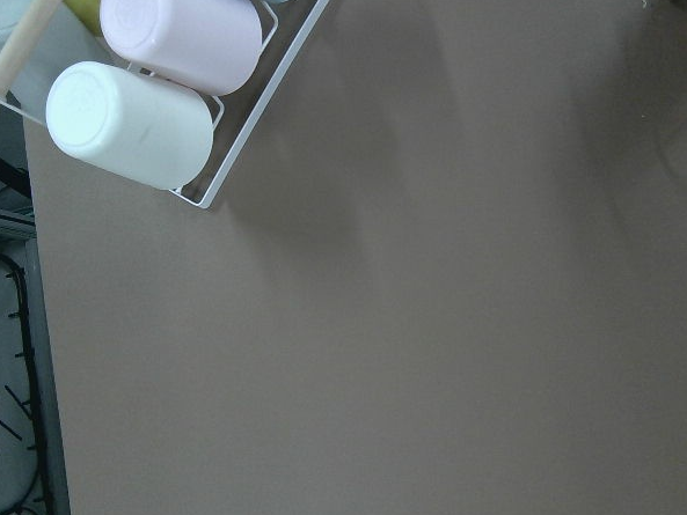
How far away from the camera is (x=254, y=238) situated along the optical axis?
45.2cm

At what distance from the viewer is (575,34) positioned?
1.368 ft

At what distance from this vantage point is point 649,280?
0.387m

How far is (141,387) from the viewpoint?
45.6 cm

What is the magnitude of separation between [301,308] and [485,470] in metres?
0.185

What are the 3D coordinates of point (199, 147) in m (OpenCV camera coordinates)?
(-0.097, -0.074, 0.365)

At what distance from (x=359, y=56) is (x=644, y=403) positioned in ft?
1.130

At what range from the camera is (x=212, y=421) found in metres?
0.441

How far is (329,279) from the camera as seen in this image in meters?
0.435

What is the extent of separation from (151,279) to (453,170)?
0.271m

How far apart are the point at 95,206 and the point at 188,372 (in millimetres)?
173

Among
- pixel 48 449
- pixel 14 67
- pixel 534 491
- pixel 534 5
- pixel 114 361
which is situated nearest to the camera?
pixel 14 67

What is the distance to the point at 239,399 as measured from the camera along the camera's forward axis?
43.9 centimetres

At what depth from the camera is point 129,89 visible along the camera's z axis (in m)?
0.315

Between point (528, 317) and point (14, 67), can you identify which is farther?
point (528, 317)

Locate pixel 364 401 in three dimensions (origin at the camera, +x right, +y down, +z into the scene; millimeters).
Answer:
(16, 111, 418)

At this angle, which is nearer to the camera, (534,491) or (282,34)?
(534,491)

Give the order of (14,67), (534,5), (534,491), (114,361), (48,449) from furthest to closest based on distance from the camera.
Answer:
1. (48,449)
2. (114,361)
3. (534,5)
4. (534,491)
5. (14,67)

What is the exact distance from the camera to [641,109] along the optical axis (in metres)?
0.401

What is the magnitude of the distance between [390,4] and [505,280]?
0.249 metres

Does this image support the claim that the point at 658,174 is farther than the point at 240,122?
No

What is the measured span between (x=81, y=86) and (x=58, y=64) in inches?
2.58

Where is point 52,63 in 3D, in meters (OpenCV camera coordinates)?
(-0.190, -0.128, 0.352)
